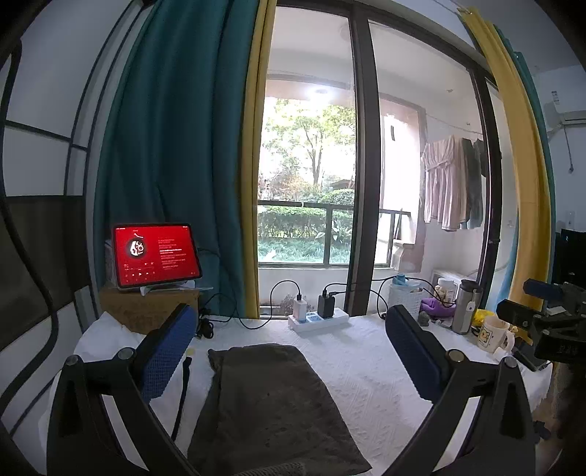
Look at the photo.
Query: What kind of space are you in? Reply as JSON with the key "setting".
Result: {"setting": "indoor room with a tall curtained window"}
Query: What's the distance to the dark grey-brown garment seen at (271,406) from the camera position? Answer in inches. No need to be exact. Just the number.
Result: 12
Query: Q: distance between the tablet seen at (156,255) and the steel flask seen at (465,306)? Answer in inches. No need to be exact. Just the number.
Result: 35
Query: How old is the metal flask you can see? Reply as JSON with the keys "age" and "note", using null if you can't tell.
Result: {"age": null, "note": "I can't tell the flask's age from a photo"}
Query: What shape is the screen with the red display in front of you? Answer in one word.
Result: Rectangular
